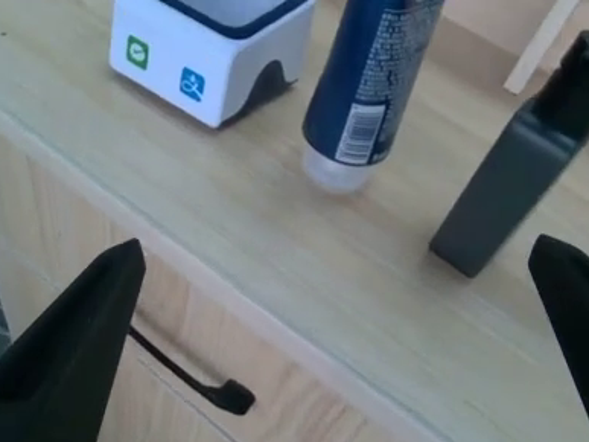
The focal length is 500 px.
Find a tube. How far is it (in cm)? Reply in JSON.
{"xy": [370, 84], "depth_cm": 25.5}
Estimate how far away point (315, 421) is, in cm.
27.2
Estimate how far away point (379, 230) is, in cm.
31.3
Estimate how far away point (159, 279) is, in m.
0.29
